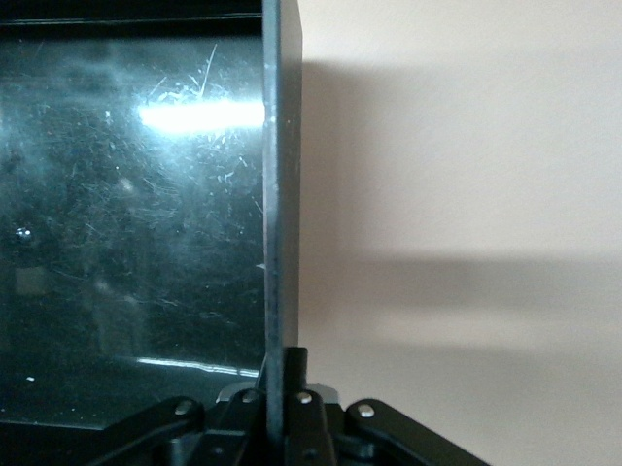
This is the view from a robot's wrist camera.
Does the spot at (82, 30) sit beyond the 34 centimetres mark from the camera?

No.

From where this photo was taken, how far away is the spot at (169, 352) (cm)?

21.5 centimetres.

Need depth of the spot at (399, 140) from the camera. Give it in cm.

22.3 centimetres.

